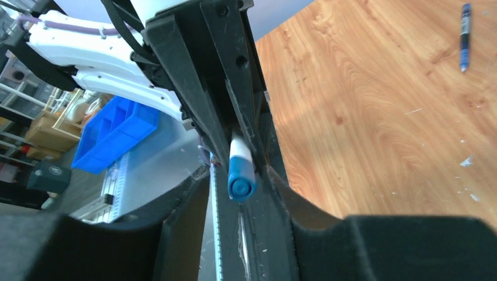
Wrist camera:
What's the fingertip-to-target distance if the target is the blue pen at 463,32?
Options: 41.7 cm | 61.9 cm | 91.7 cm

41.7 cm

